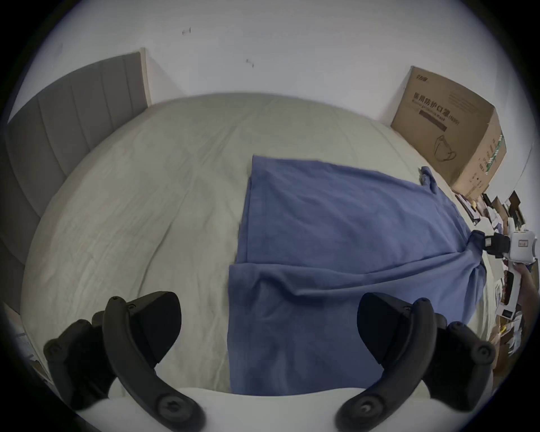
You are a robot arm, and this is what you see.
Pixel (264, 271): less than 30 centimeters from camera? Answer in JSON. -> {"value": true}
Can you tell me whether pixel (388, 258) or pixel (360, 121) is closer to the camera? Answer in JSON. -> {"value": "pixel (388, 258)"}
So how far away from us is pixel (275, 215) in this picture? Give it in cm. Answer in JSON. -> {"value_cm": 18.4}
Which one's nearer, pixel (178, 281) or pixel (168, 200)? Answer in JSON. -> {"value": "pixel (178, 281)"}
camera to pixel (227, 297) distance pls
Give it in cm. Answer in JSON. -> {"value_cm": 12.5}
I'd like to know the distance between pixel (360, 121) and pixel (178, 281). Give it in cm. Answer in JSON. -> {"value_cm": 83.1}
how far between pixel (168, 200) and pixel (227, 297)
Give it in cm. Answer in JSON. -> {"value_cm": 14.5}
